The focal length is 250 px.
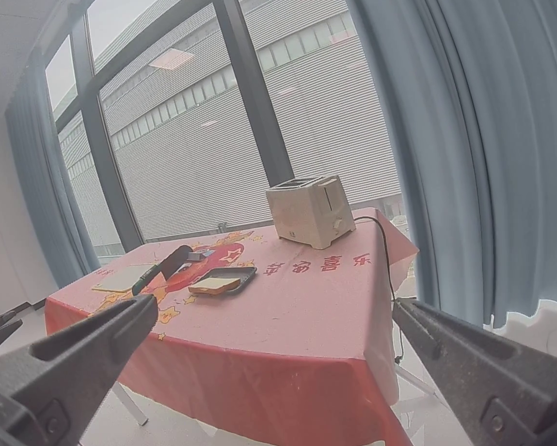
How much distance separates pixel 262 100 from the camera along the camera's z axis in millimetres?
1123

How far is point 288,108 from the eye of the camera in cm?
112.8

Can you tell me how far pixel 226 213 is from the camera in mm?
1512

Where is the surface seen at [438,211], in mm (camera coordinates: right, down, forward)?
(576, -24, 821)

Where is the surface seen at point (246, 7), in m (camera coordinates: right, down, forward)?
(-0.168, -1.081, 0.981)

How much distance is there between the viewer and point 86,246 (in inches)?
83.66

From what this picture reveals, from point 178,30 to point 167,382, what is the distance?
166.8cm

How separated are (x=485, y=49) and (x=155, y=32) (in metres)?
1.734

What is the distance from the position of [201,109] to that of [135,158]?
762 millimetres

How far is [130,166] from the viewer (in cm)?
176.3

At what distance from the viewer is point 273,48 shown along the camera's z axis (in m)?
1.030

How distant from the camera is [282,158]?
120.9 centimetres

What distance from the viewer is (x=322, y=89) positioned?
1.031m

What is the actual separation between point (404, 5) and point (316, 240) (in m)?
0.803

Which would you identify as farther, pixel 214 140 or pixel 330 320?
pixel 214 140

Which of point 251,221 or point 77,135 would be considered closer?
point 251,221

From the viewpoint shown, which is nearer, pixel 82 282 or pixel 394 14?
pixel 394 14

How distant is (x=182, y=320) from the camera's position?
49.5 cm

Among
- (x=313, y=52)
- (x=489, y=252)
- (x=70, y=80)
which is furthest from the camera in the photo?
(x=70, y=80)

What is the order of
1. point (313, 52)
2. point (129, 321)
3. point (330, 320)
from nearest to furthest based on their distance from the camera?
point (129, 321), point (330, 320), point (313, 52)

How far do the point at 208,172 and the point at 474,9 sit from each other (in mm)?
1513

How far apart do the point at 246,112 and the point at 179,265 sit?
83.8 cm

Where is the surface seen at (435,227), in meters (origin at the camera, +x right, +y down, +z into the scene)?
(0.588, 0.036, 0.864)
